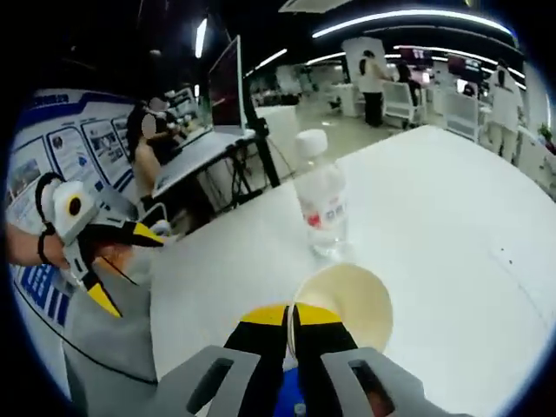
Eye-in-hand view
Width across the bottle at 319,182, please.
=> About 5.5 centimeters
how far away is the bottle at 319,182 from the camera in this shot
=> About 18.8 centimeters
